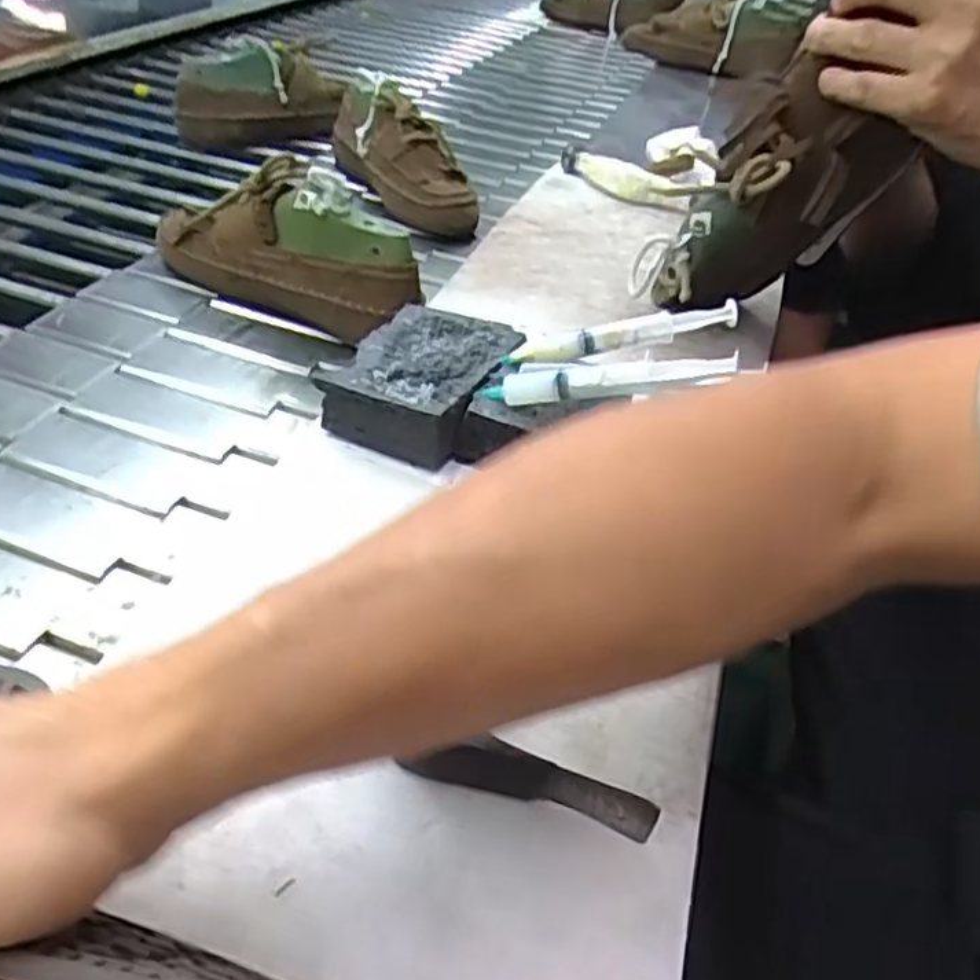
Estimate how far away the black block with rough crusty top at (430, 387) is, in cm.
51.1
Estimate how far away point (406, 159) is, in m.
0.87
